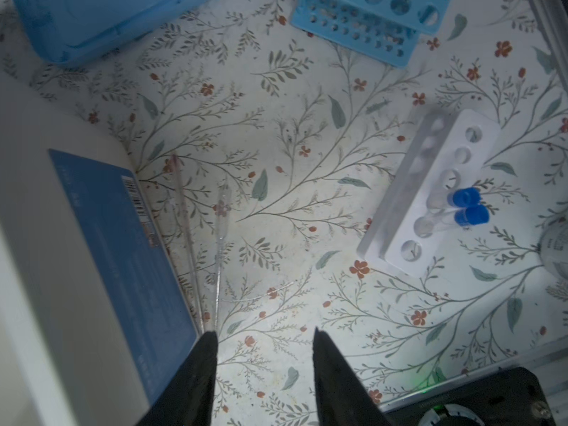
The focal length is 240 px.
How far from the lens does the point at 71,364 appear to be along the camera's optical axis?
105 millimetres

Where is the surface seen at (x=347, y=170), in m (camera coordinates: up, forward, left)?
(0.043, 0.263, -0.067)

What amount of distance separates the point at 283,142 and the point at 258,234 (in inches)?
3.89

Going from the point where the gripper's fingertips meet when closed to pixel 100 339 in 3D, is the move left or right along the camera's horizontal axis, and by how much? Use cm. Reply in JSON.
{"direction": "left", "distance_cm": 9.7}

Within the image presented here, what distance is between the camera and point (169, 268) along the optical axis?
0.811ft

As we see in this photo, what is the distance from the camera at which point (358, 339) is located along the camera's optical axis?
26.9cm

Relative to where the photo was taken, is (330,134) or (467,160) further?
(330,134)

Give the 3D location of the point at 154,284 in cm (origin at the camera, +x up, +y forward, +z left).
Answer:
(-6.1, 21.0, 11.9)

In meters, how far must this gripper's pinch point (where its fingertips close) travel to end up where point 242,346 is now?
0.201

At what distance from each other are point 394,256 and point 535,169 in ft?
0.598

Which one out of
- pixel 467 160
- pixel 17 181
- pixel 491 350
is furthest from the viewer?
pixel 491 350

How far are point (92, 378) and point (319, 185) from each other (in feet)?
0.744

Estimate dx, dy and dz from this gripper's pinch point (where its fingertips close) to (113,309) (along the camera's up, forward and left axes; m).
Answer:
(-0.011, 0.055, 0.104)

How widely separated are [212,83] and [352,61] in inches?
6.04

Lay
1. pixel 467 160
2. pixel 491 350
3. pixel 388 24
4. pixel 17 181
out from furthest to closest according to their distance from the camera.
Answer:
pixel 491 350
pixel 388 24
pixel 467 160
pixel 17 181

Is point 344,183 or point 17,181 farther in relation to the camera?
point 344,183

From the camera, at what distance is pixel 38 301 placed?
0.100m

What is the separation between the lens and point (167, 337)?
201 mm

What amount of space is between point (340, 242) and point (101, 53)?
33.7cm

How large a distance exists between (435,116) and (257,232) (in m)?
0.216

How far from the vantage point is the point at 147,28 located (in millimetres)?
253

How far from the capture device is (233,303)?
10.54 inches

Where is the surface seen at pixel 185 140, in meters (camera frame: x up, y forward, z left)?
(0.077, 0.261, 0.113)

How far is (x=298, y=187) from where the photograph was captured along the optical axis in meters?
0.264

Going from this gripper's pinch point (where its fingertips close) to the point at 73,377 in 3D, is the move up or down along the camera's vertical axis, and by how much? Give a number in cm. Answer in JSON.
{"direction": "down", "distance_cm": 2.2}

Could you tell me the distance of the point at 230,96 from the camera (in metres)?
0.260

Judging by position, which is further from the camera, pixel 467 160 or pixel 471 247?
pixel 471 247
